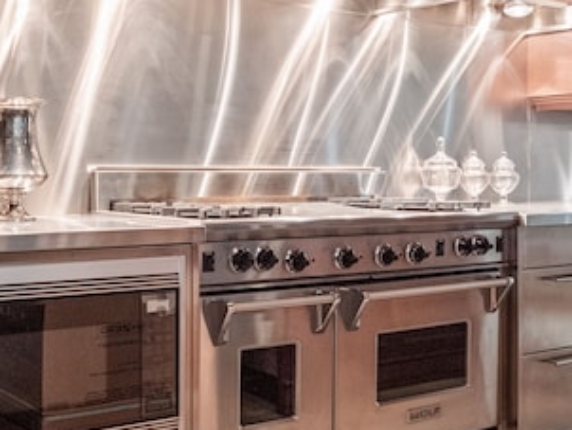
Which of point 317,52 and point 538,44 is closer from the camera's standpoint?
point 317,52

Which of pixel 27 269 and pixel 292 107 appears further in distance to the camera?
pixel 292 107

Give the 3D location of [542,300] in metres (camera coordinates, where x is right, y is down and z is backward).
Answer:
(0.89, 0.29, -3.20)

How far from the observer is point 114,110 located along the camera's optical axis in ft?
9.65

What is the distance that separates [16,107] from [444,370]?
1581 millimetres

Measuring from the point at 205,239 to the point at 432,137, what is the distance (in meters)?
1.62

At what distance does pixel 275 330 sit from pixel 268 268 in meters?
0.18

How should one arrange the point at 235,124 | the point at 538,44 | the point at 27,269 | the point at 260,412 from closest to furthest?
the point at 27,269 → the point at 260,412 → the point at 235,124 → the point at 538,44

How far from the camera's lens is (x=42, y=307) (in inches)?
85.0

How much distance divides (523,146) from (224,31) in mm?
1611

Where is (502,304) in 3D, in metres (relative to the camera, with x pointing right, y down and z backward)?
(0.74, 0.30, -3.13)

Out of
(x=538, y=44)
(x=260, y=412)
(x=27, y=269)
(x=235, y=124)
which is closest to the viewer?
(x=27, y=269)

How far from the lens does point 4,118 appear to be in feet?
8.55

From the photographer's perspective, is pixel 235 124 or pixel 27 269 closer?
pixel 27 269

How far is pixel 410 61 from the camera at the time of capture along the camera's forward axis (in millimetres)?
3689

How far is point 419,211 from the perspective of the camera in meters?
3.01

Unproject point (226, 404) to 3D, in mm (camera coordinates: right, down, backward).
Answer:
(-163, 514, -2499)

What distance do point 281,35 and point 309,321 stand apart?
119 centimetres

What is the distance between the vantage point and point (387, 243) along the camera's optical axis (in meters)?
2.80

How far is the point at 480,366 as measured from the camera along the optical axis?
3.08 meters

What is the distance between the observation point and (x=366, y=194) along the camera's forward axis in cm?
359

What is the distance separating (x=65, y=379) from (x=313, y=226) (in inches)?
32.3

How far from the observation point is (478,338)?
3058 millimetres
